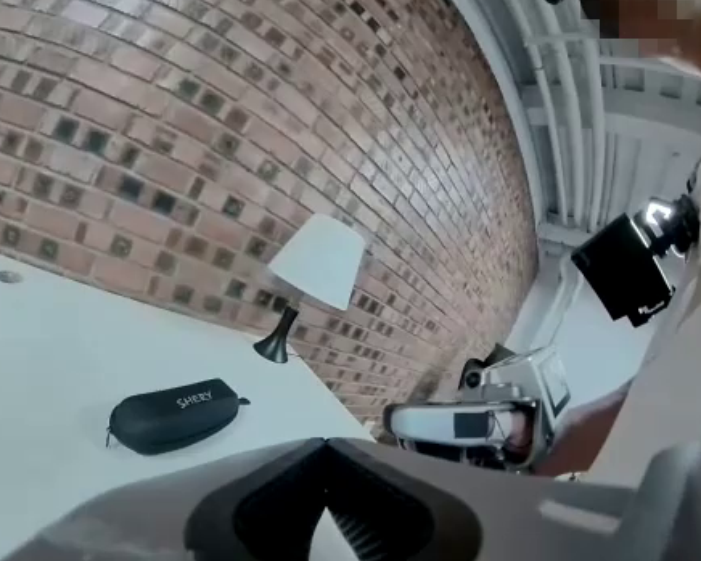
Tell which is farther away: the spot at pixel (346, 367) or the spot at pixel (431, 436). spot at pixel (346, 367)
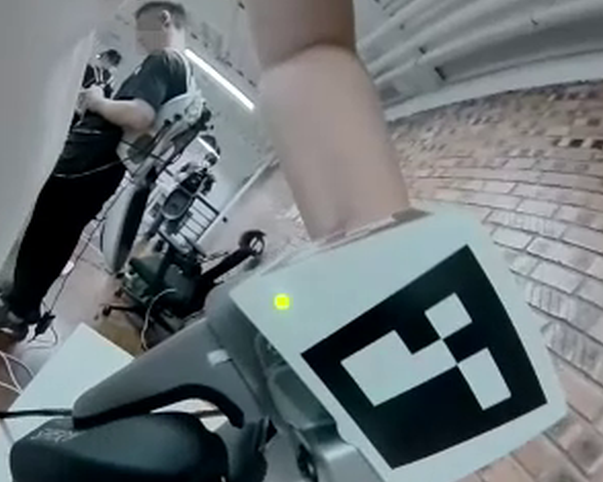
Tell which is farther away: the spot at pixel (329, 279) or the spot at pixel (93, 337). spot at pixel (93, 337)
